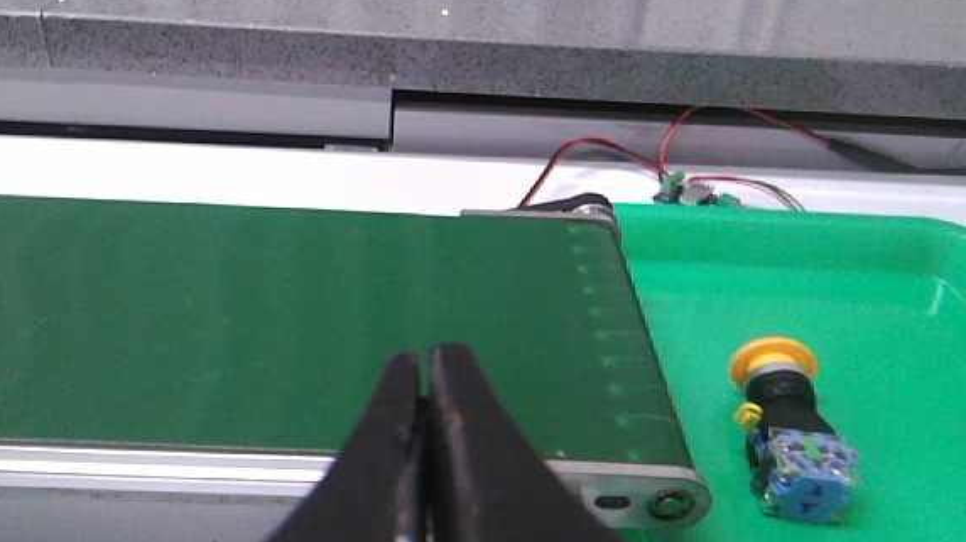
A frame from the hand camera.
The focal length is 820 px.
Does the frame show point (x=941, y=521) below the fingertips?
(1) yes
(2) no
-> (1)
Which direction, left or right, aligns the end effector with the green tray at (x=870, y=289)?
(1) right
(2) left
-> (1)
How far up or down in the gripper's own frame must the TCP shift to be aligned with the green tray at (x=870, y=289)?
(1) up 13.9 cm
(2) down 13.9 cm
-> (2)
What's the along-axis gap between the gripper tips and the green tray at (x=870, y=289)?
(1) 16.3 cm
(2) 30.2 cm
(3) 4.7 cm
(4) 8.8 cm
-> (2)
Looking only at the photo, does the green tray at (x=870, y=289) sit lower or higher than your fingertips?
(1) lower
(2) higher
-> (2)
